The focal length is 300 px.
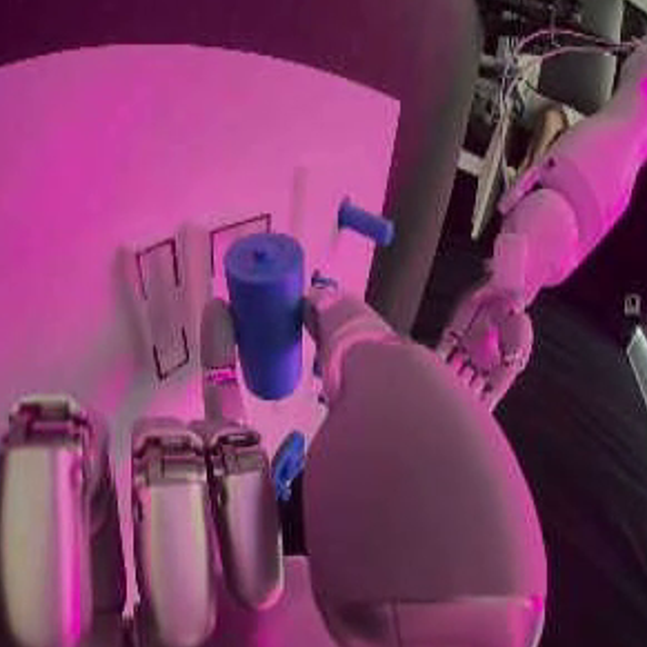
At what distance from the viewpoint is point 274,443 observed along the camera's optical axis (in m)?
0.305

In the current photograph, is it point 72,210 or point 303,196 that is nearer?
point 72,210

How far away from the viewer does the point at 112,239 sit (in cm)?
10.6

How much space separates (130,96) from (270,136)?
3.35 inches

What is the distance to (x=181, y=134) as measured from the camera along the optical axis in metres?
0.119

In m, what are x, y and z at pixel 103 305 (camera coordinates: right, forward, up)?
(-0.095, 0.109, 0.010)

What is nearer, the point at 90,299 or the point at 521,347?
the point at 90,299

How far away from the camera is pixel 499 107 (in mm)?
1341

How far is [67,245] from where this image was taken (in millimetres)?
89

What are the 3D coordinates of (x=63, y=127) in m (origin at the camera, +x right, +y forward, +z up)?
(-0.089, 0.075, 0.062)

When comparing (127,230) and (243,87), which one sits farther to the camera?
(243,87)

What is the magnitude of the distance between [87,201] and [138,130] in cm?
3.1

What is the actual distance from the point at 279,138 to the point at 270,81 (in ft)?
0.095

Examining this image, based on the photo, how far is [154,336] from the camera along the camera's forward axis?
0.413ft

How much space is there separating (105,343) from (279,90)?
5.67 inches

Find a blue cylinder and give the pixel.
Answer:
[265,312]

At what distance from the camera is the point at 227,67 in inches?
5.00

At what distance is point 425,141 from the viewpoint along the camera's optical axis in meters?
0.398
